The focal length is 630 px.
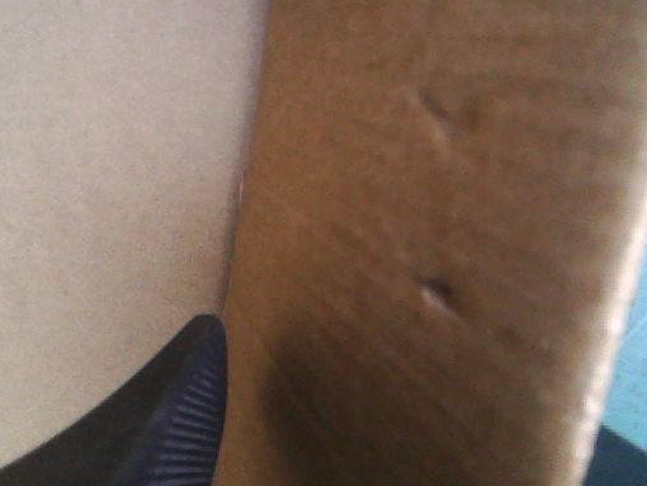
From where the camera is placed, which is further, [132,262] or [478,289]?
[132,262]

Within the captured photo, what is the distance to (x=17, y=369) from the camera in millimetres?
173

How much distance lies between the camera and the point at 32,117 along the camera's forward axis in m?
0.157

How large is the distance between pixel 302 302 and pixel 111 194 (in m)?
0.074

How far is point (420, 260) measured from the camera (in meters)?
0.081

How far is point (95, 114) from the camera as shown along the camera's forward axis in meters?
0.157

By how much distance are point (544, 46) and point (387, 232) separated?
0.110ft

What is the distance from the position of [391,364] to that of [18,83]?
0.404 ft

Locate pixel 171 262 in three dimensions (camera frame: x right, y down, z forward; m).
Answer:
(-0.040, 0.005, 0.166)

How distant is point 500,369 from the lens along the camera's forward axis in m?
0.068

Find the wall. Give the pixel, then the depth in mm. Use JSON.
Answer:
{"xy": [428, 236], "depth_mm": 79}

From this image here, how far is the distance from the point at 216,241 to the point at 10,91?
63 mm

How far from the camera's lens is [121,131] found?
0.158 meters

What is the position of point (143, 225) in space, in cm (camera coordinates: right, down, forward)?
(-4.7, -0.5, 16.4)

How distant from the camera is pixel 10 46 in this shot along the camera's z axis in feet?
0.501

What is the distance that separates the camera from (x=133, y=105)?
0.157 metres

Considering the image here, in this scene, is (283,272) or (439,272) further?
(283,272)

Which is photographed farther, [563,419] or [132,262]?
[132,262]
